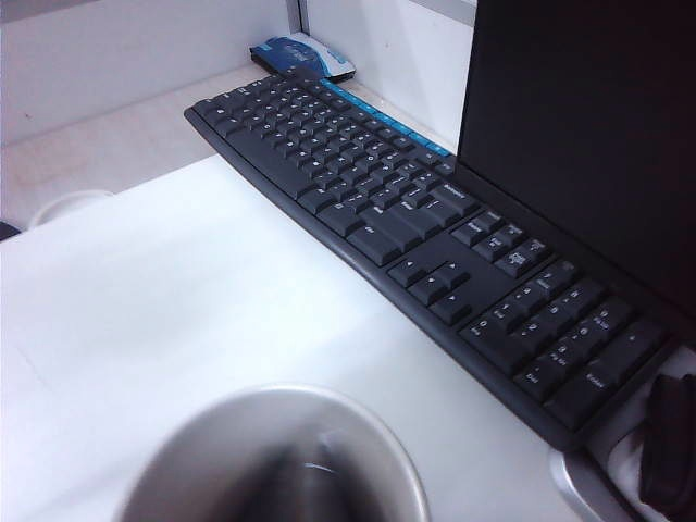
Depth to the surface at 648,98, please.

17.6 centimeters or so.

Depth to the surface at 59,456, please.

27.3 centimeters or so.

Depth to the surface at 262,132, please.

45.6 centimeters or so.

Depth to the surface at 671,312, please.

21.1 centimeters or so.

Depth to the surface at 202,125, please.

47.4 centimeters or so.

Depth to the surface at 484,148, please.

26.0 centimeters or so.

